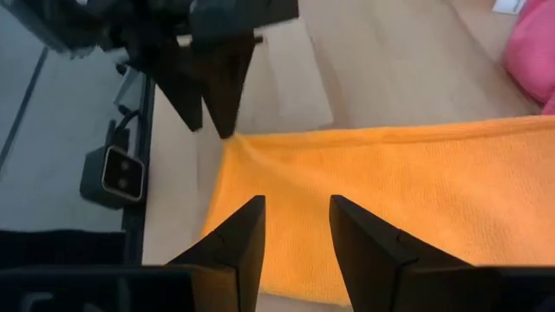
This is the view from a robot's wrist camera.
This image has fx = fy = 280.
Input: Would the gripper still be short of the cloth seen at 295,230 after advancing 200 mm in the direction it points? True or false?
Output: False.
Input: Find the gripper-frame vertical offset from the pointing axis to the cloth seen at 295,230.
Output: Down: 73 mm.
